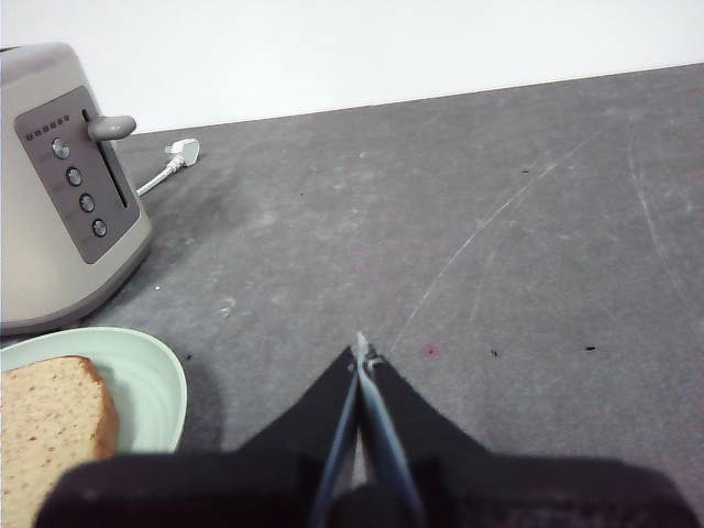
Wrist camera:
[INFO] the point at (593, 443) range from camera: 23.5 cm.
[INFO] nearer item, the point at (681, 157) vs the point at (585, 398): The point at (585, 398).
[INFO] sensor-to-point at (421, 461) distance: 7.0 cm.
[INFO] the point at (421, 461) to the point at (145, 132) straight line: 87.7 cm.
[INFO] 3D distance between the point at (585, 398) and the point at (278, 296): 21.7 cm.
